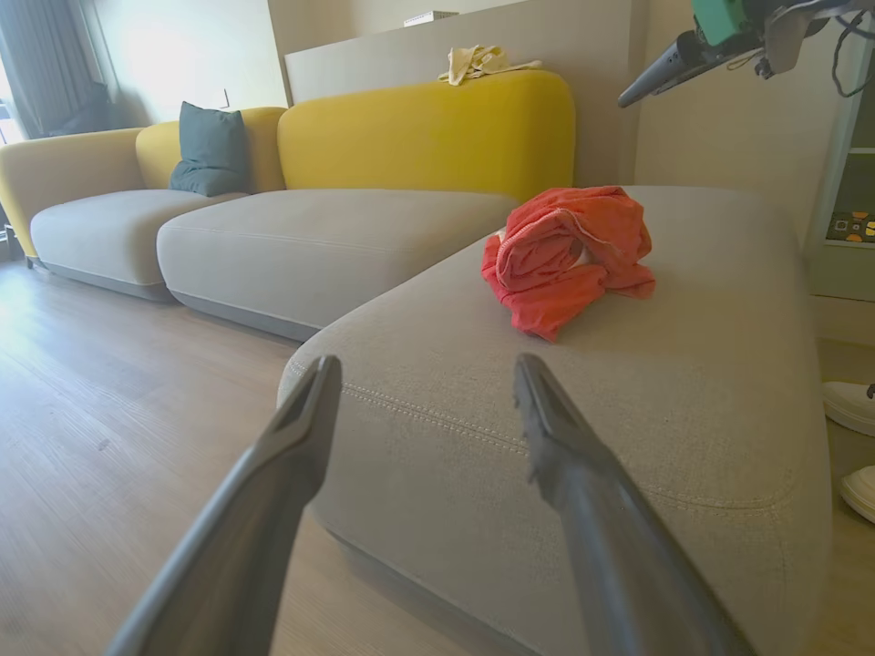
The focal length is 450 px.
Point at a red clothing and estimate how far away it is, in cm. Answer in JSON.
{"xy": [571, 247], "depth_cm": 46.1}
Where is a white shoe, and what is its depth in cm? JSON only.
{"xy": [874, 411], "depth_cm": 77.2}
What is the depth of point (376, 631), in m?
0.566
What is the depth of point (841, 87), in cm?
116.3
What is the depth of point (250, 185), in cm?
174.5
